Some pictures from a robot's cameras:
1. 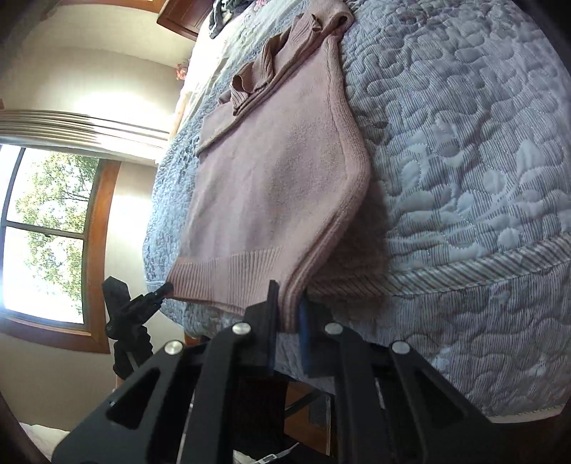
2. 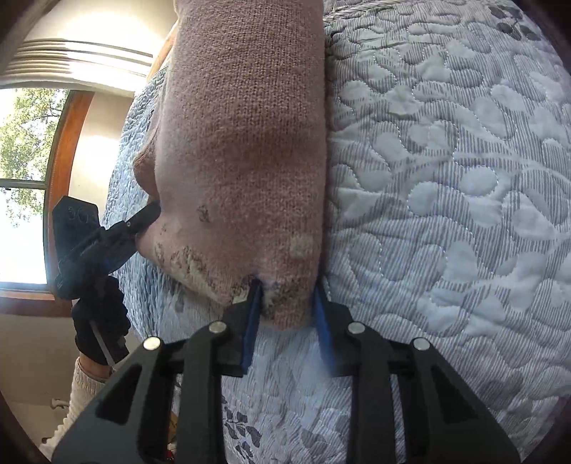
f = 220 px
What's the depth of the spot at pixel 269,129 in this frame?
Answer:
Around 94 millimeters.
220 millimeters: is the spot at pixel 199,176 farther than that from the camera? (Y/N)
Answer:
N
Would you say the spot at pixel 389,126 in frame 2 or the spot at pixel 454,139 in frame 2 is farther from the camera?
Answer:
The spot at pixel 389,126 in frame 2 is more distant.
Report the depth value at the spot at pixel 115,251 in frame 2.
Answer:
The spot at pixel 115,251 in frame 2 sits about 187 millimeters away.
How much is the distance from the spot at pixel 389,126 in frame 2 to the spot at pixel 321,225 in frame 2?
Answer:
About 71 millimeters.
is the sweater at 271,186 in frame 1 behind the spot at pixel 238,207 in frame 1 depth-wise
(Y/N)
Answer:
N
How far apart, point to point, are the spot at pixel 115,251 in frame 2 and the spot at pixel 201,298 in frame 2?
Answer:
Around 118 millimeters.
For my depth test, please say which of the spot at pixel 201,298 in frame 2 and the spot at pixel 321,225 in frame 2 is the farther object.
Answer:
The spot at pixel 201,298 in frame 2 is more distant.
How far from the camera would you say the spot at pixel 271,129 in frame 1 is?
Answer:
Roughly 292 millimeters.
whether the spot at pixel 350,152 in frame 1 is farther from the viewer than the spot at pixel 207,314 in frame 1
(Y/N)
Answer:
N
